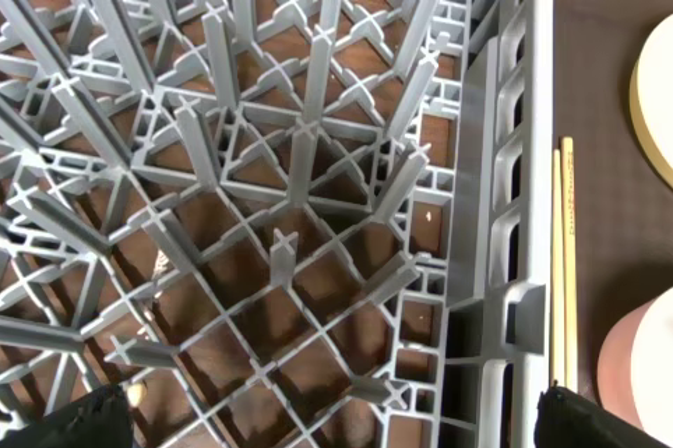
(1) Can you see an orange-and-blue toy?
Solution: Nope
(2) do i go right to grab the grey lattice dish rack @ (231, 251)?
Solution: Nope
